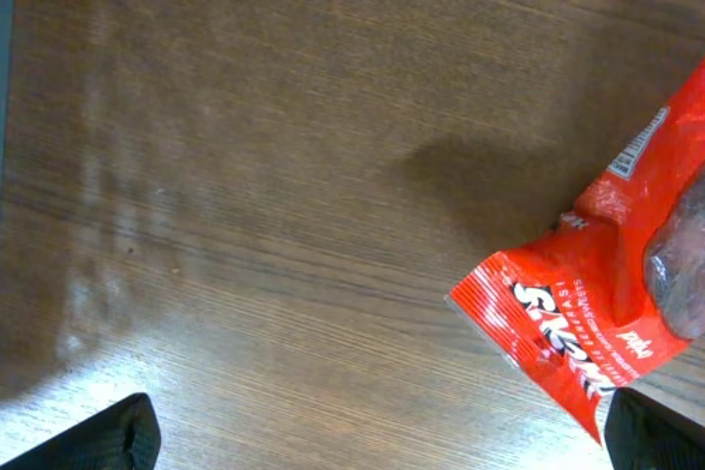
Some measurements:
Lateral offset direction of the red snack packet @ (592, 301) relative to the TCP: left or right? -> right
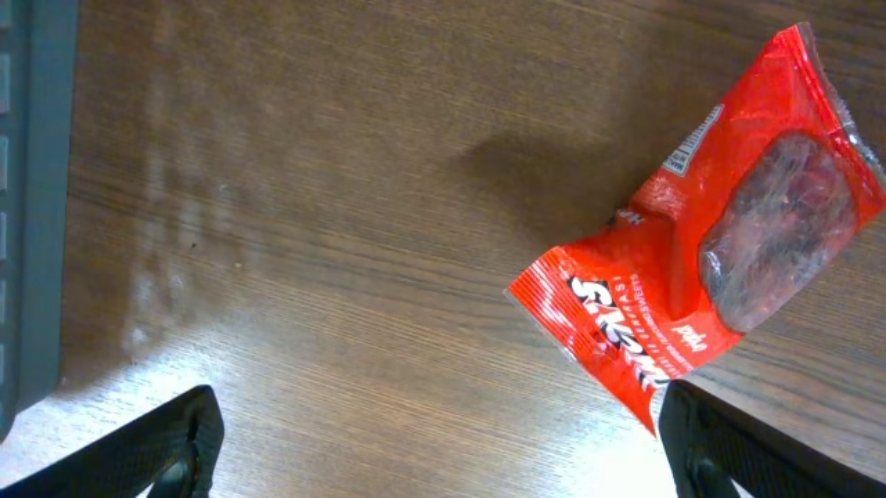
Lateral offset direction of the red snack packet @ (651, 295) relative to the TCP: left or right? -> right
